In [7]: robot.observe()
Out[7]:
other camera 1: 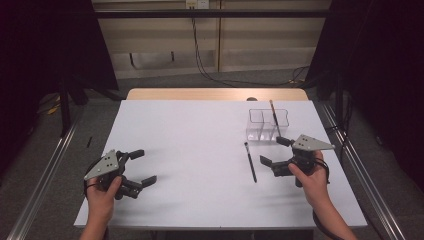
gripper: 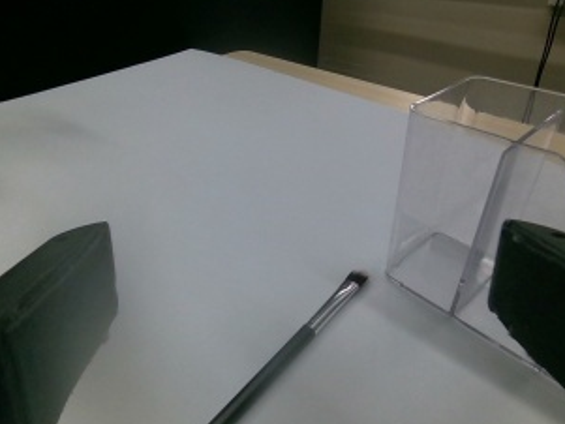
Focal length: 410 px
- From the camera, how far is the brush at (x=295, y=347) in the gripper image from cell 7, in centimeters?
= 19.2
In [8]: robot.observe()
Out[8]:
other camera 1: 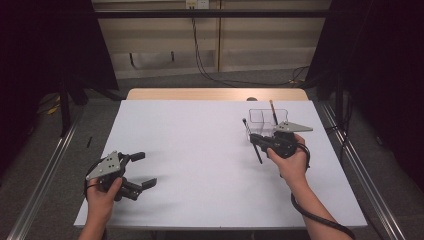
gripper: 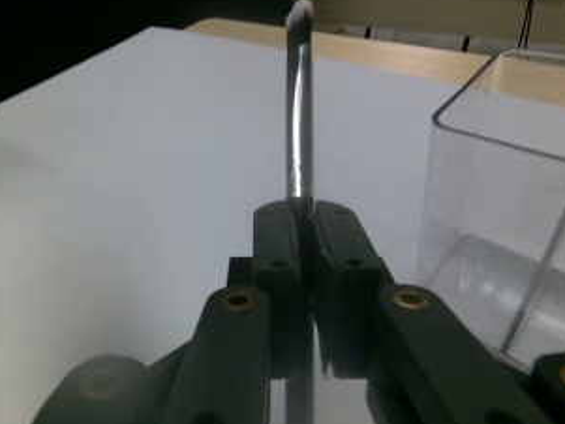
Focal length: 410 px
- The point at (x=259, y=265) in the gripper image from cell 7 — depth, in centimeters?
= 24.4
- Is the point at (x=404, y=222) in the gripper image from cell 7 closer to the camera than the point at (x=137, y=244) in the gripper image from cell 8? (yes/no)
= yes
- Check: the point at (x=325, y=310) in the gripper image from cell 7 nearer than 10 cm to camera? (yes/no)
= no
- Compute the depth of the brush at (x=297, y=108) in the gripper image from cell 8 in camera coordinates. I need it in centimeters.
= 10.6
